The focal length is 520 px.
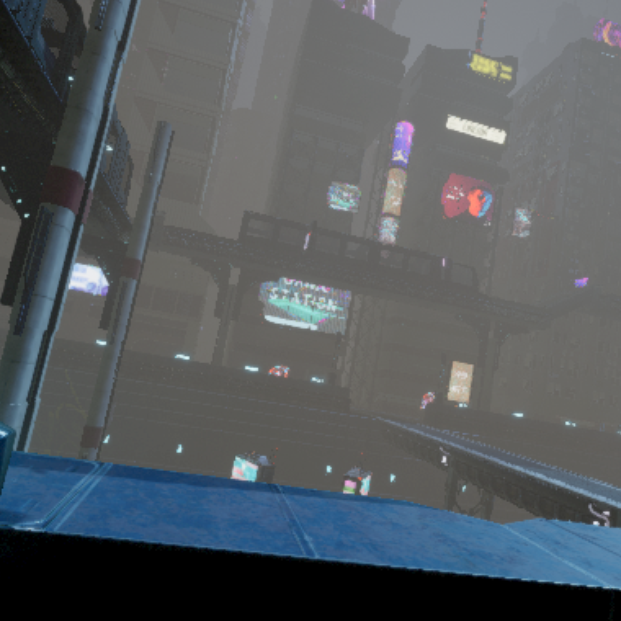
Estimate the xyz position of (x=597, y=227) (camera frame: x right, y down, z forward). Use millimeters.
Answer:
(35801, -10337, 63601)

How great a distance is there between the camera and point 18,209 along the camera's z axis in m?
15.4

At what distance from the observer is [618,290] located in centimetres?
6205

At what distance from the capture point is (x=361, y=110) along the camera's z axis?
194 feet

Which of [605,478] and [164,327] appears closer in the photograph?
[605,478]

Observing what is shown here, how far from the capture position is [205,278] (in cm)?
6216

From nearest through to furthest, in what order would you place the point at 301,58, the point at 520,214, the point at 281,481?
the point at 281,481 → the point at 301,58 → the point at 520,214

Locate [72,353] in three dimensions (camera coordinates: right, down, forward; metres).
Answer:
(-18.33, 3.30, 41.31)

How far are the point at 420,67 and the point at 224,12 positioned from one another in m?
24.0

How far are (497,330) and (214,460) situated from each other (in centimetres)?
2962

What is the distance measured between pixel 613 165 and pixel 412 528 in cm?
7336

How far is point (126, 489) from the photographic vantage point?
100 inches

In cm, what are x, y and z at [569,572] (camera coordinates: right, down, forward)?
(119, 120, 238)

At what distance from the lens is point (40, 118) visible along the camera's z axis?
15172mm

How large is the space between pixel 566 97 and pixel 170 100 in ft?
160

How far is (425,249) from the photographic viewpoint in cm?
5998

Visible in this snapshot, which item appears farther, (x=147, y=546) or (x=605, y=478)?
(x=605, y=478)

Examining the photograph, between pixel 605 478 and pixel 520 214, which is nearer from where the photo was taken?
pixel 605 478

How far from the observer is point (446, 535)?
8.79 ft

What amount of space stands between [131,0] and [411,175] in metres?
54.3

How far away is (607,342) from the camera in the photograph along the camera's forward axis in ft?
201

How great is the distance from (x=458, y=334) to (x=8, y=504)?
199 ft

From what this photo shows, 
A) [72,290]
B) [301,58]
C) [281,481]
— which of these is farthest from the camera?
[301,58]
